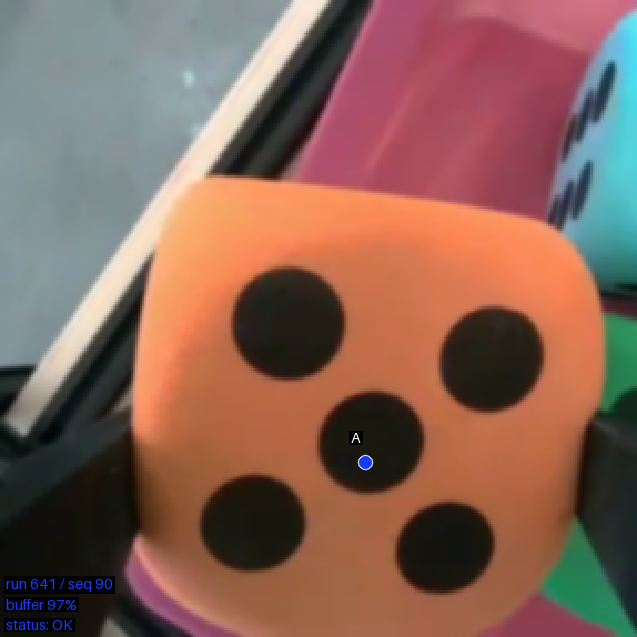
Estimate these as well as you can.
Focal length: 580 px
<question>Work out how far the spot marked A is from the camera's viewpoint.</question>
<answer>3.6 inches</answer>
